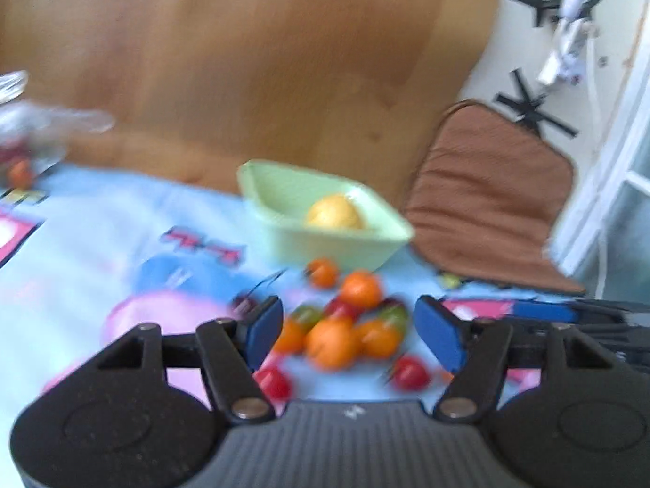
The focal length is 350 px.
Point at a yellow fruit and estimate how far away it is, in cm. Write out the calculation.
Position in the image: (336, 210)
Opposite edges: (308, 211), (358, 212)
Apparent size = sqrt((358 - 308)^2 + (212 - 211)^2) = 50 px
True size ≈ 5.2 cm
Distance = focal length * true size / apparent size = 350 * 5.2 / 50 = 36.4 cm
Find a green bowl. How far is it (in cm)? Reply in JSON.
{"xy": [278, 192], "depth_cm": 44.7}
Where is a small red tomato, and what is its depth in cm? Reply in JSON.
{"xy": [411, 376], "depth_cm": 22.6}
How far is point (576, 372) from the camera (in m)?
0.062
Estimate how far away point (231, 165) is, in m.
0.460
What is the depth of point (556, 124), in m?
0.565
